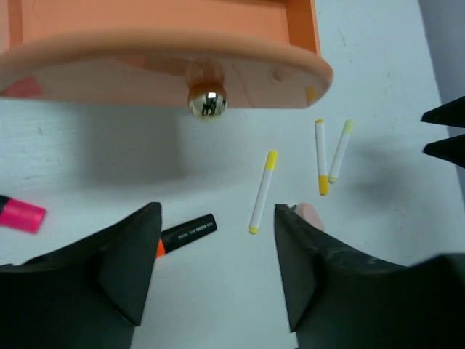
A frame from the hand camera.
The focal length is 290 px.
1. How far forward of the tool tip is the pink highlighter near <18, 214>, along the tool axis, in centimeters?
6.3 centimeters along the approach axis.
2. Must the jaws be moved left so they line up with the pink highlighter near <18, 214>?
Yes.
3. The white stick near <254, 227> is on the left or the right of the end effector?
Looks like right.
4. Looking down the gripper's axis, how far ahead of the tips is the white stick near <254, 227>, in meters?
Still 0.115 meters.
